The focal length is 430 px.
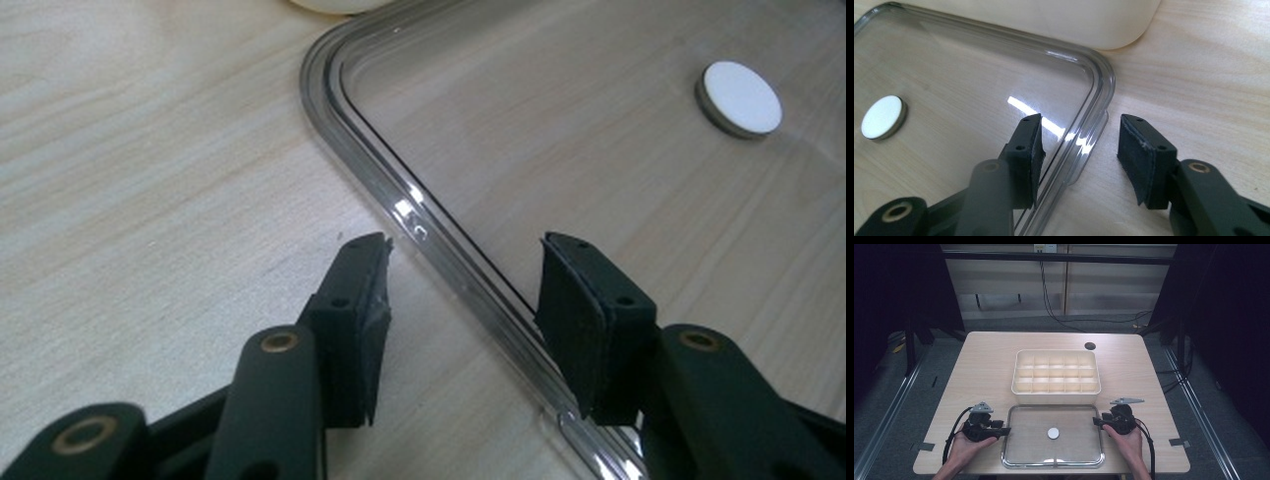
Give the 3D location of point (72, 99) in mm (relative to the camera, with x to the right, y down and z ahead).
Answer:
(-94, -38, 115)

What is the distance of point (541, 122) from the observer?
152mm

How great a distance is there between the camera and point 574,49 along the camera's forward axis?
172 mm

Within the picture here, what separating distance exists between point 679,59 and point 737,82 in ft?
0.08

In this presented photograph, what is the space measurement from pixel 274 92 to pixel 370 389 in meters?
0.10

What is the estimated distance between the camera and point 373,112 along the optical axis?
5.36 inches

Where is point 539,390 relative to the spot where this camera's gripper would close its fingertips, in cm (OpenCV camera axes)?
(2.1, 3.3, 0.1)

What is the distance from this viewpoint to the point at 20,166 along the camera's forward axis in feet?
0.34

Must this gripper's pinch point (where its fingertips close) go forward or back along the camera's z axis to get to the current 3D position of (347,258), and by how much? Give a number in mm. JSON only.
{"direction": "back", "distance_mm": 27}

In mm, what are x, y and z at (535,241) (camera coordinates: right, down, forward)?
(34, 0, 133)

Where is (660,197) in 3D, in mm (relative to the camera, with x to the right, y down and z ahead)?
(84, -15, 153)

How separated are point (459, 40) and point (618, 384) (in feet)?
0.43

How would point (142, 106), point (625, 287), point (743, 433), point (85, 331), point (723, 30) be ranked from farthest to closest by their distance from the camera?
1. point (723, 30)
2. point (142, 106)
3. point (85, 331)
4. point (625, 287)
5. point (743, 433)

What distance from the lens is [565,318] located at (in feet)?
0.28

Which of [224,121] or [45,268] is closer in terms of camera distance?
[45,268]

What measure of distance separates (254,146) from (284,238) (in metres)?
0.03

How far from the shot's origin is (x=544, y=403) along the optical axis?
11.4cm

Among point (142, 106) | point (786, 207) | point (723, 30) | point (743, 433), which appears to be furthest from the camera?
point (723, 30)

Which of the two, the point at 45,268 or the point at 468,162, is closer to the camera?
the point at 45,268

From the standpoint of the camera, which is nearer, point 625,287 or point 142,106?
point 625,287

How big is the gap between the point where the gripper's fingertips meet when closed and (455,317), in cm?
1.4

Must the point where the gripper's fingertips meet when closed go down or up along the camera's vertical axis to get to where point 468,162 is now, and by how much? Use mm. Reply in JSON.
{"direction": "up", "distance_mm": 32}

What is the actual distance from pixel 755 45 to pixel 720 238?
0.12m

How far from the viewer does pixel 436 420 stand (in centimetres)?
10.6

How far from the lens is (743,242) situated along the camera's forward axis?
154 millimetres

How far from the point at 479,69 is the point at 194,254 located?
0.11m

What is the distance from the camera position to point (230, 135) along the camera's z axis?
12.2cm
